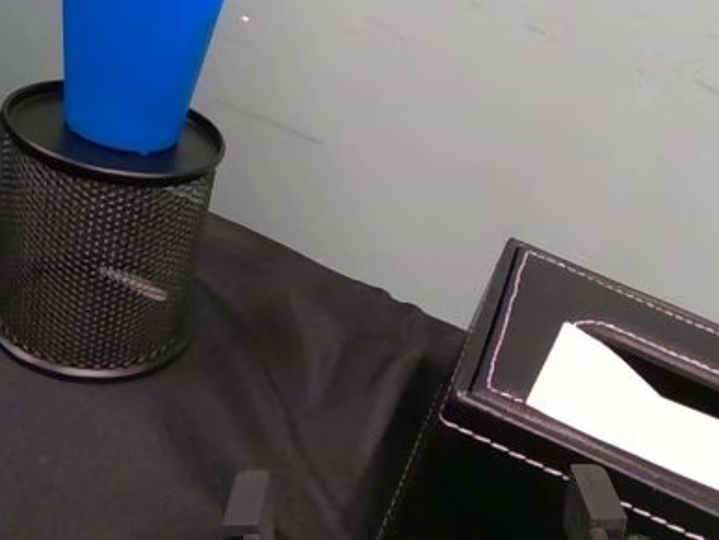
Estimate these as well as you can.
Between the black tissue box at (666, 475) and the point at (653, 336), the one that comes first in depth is the black tissue box at (666, 475).
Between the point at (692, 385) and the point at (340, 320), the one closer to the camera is the point at (692, 385).
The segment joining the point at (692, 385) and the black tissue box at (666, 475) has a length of 6.3 cm.
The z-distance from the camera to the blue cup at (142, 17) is 24.3 cm.
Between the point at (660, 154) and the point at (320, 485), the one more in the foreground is the point at (320, 485).
